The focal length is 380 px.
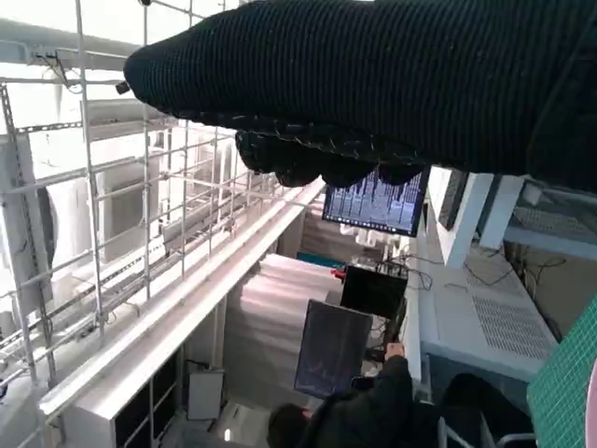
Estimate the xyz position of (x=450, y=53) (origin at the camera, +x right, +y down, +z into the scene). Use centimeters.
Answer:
(2.5, -2.8, 6.2)

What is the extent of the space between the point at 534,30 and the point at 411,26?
1.8cm

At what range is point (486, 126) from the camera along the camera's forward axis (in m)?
0.063

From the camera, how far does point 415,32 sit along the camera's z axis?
64 mm

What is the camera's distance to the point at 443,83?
6.3 cm

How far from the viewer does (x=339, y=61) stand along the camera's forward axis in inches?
2.67

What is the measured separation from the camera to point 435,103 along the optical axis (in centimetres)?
6.4

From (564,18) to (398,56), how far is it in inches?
0.94

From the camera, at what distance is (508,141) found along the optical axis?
0.062 metres

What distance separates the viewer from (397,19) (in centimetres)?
6.5

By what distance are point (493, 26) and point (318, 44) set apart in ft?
0.094

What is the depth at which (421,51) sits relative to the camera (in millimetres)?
63

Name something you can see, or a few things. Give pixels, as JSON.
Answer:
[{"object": "person", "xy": [374, 411]}]

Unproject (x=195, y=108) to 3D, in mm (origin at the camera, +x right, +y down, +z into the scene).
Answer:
(-22, -24, 80)
